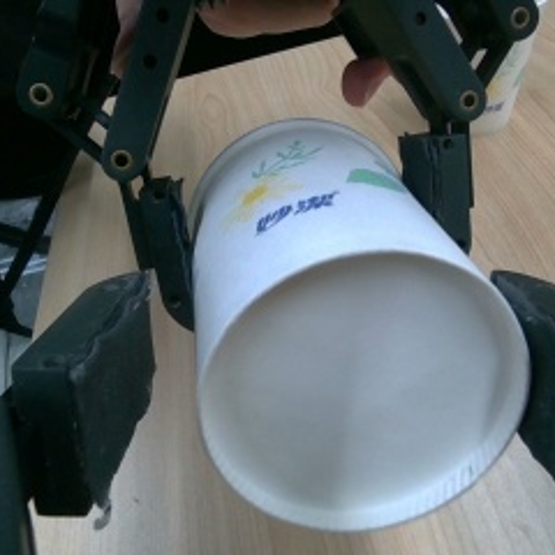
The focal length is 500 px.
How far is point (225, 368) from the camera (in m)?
0.088
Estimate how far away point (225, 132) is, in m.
0.386
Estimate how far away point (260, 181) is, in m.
0.111
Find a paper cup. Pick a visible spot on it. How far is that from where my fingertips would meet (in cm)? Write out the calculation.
Where the fingertips would meet: pixel (316, 306), depth ~ 11.2 cm
Paper cup: pixel (364, 359), depth ~ 9.0 cm
Ahead = object depth - fingertip depth = 9.0 - 11.2 = -2.2 cm
Right of the fingertips ~ 0.7 cm
Down from the fingertips ~ 0.8 cm
Straight-line distance = sqrt(ahead**2 + right**2 + down**2) = sqrt((-2.2)**2 + 0.7**2 + 0.8**2) = 2.4 cm
